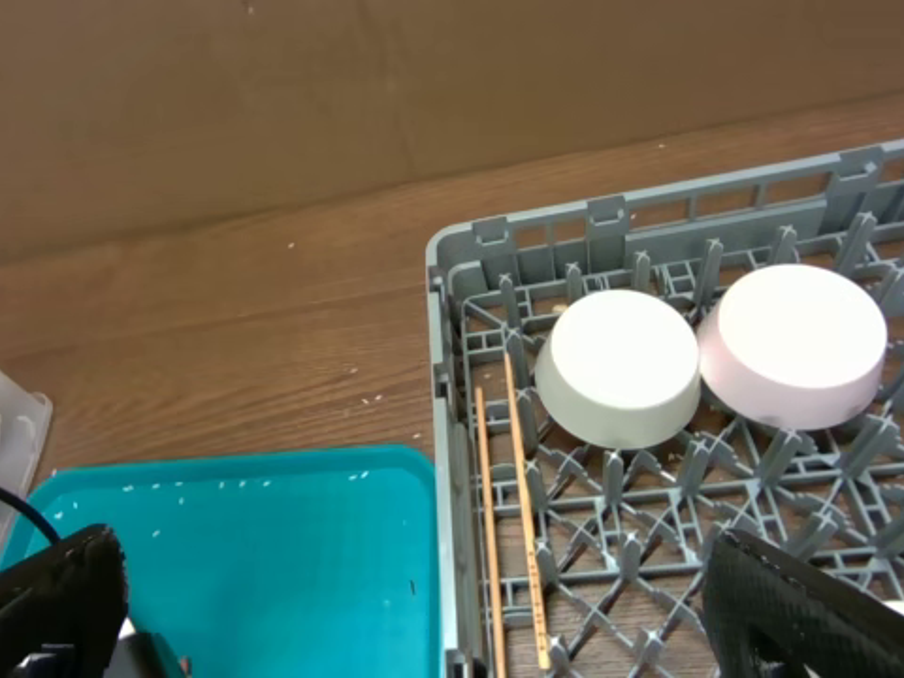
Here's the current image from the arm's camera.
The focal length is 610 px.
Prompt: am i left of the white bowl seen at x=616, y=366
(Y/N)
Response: Y

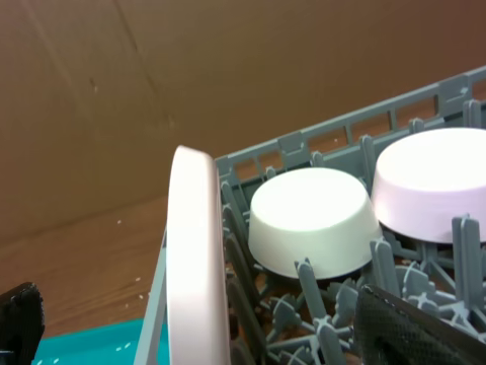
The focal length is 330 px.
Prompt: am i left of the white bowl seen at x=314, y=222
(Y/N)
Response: Y

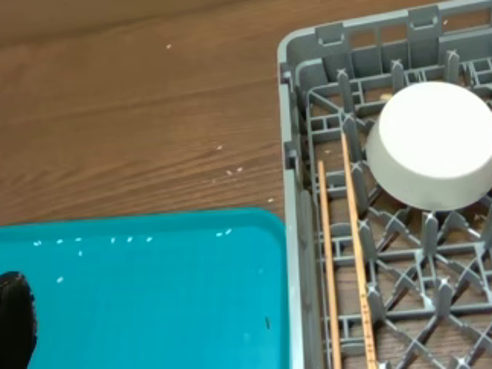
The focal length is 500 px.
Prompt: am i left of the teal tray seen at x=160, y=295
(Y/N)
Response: N

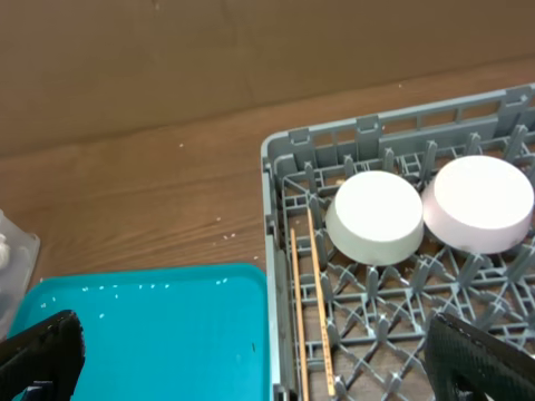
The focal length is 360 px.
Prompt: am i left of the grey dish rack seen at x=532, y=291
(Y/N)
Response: Y

